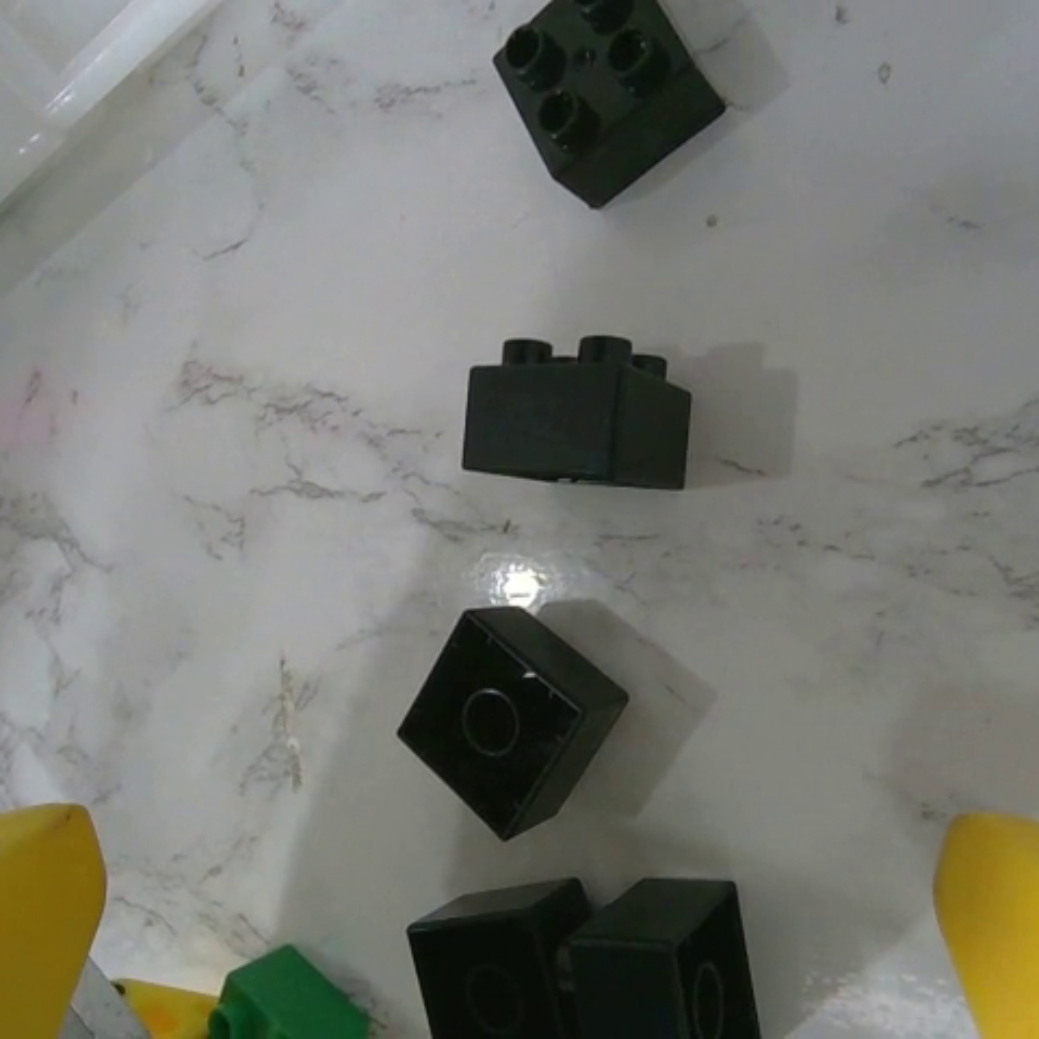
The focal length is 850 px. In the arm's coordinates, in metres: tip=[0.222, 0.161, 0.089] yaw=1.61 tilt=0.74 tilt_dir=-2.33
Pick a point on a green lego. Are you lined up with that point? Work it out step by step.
Green lego: at (278, 996)
Spot straight below the gripper: (747, 745)
Offset right in the image ≈ -0.113 m
Offset up in the image ≈ -0.069 m
Image right, in the arm's axes = (cos(yaw), sin(yaw)) = (cos(1.61), sin(1.61)) = (-0.039, 0.999)
Image up, in the arm's axes = (-sin(yaw), cos(yaw)) = (-0.999, -0.039)
Move = offset right · image right + offset up · image up = -0.113 · (-0.039, 0.999) + (-0.069) · (-0.999, -0.039) = (0.073, -0.110) m
Goal = tip + move = (0.222, 0.161) + (0.073, -0.110) = (0.295, 0.051) m
Length of the move = √(0.073² + (-0.110)²) = 0.132 m
Lined up (within 0.02 m)? 0.132 ≥ 0.02, so no
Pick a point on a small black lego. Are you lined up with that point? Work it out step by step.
Small black lego: at (598, 416)
Spot straight below the gripper: (747, 745)
Offset right in the image ≈ -0.013 m
Offset up in the image ≈ 0.058 m
Image right, in the arm's axes = (cos(yaw), sin(yaw)) = (cos(1.61), sin(1.61)) = (-0.039, 0.999)
Image up, in the arm's axes = (-sin(yaw), cos(yaw)) = (-0.999, -0.039)
Move = offset right · image right + offset up · image up = -0.013 · (-0.039, 0.999) + 0.058 · (-0.999, -0.039) = (-0.057, -0.015) m
Goal = tip + move = (0.222, 0.161) + (-0.057, -0.015) = (0.165, 0.146) m
Length of the move = √((-0.057)² + (-0.015)²) = 0.059 m
Lined up (within 0.02 m)? 0.059 ≥ 0.02, so no
